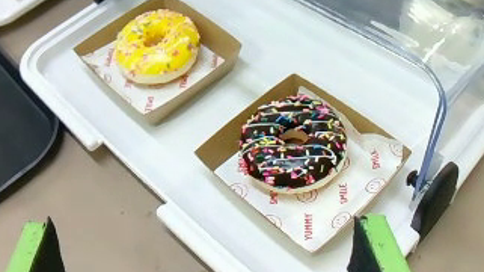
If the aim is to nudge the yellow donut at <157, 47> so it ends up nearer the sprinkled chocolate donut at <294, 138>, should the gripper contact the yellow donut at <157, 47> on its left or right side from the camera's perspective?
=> Left
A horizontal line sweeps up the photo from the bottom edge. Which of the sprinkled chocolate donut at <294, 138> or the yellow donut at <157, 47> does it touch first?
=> The sprinkled chocolate donut
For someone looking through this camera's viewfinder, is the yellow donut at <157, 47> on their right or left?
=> Left
